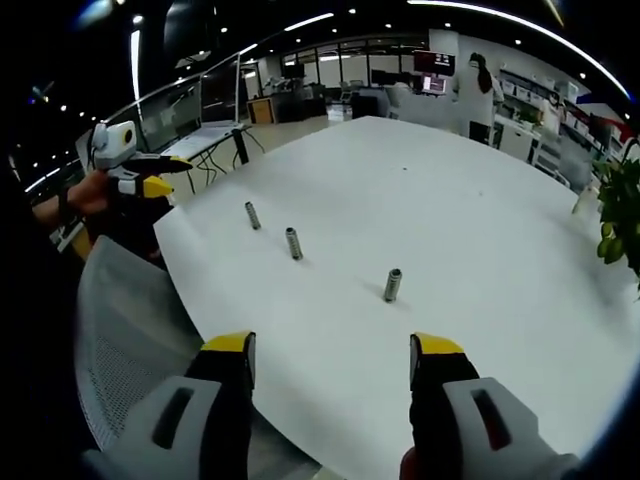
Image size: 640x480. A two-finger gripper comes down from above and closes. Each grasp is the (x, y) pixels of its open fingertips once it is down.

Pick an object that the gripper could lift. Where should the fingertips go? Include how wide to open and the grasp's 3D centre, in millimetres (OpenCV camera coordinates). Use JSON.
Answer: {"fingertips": [[381, 281], [404, 293]], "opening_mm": 33, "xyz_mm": [79, 52, 248]}

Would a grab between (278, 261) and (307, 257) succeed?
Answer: No

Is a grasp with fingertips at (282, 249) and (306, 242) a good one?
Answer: Yes

